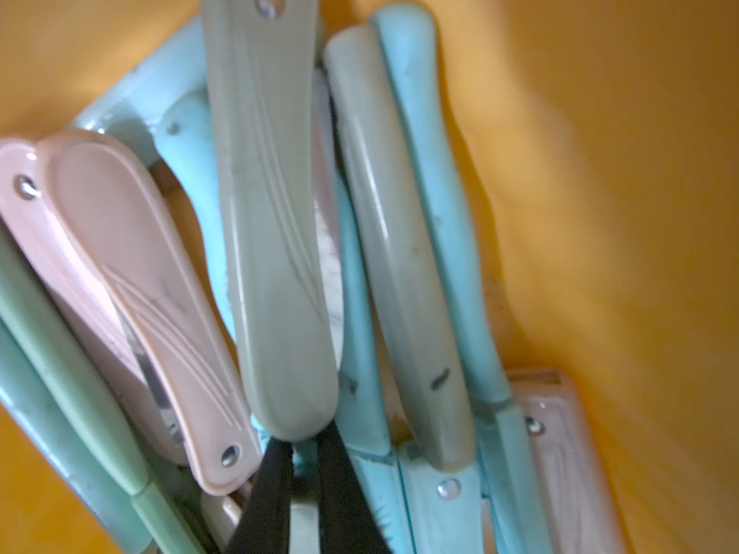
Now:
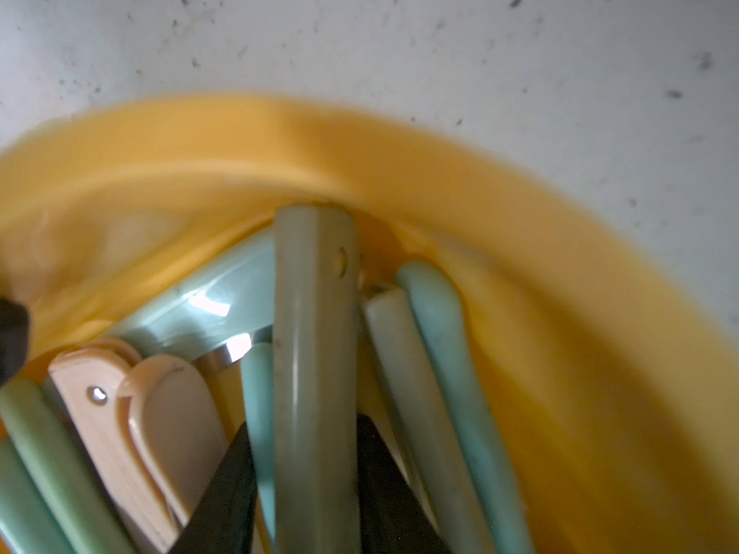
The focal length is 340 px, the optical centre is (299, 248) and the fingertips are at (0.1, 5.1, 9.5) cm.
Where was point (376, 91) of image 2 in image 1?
out of view
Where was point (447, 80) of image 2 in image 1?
out of view
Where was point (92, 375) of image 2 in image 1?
[15, 163]
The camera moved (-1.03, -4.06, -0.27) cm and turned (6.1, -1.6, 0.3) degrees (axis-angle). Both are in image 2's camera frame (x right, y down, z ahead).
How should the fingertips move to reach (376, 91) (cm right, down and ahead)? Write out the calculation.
Same point in image 1: out of view, so can't triangulate
Depth by eye ≈ 8.4 cm
Right of the camera ≈ 1.9 cm
Down from the camera ≈ -3.6 cm
Offset = (right, down, depth) - fingertips = (1.9, -3.6, 8.4) - (0.1, 5.1, 9.5) = (1.8, -8.7, -1.1) cm
Between the fingers? no
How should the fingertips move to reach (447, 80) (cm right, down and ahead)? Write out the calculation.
Same point in image 1: out of view, so can't triangulate
Depth by eye ≈ 8.1 cm
Right of the camera ≈ 3.5 cm
Down from the camera ≈ -3.7 cm
Offset = (right, down, depth) - fingertips = (3.5, -3.7, 8.1) - (0.1, 5.1, 9.5) = (3.4, -8.8, -1.4) cm
Between the fingers? no
